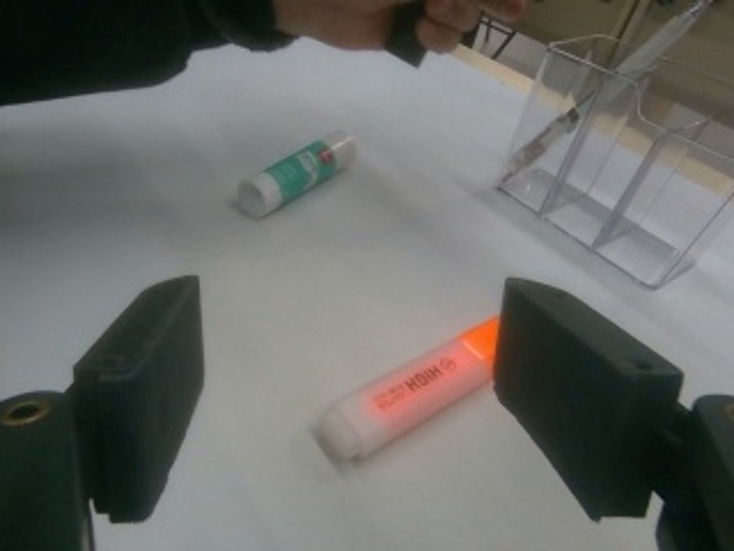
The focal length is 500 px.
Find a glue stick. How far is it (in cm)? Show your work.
Location: (384, 407)
Opposite edges: (400, 367), (429, 417)
Span in the image = sqrt((429 - 400)^2 + (417 - 367)^2) = 58 px
True span ≈ 2.4 cm
Depth = focal length * true span / span in the image = 500 * 2.4 / 58 = 20.7 cm
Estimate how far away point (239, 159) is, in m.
0.363
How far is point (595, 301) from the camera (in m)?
0.285
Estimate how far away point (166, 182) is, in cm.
33.4
